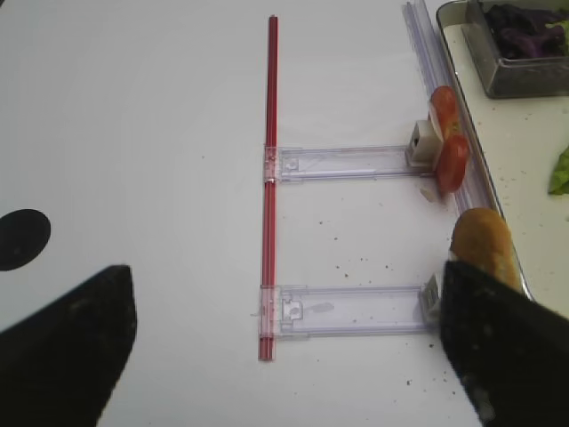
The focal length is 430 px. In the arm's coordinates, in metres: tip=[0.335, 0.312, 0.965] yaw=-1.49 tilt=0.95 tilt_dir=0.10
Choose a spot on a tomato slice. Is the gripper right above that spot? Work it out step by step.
Tomato slice: at (451, 166)
Spot straight below the gripper: (292, 405)
Error right in the picture: about 0.129 m
Error up in the picture: about 0.162 m
Picture right, in the arm's axes = (cos(yaw), sin(yaw)) = (cos(-1.49), sin(-1.49)) = (0.081, -0.997)
Picture up, in the arm's axes = (-sin(yaw), cos(yaw)) = (0.997, 0.081)
Move = error right * picture right + error up * picture up = 0.129 * (0.081, -0.997) + 0.162 * (0.997, 0.081) = (0.172, -0.115) m
New position = tip + move = (0.335, 0.312) + (0.172, -0.115) = (0.507, 0.197) m
Distance to move = sqrt(0.172^2 + (-0.115)^2) = 0.207 m
Lined up (within 0.02 m)? 0.207 >= 0.02, so no
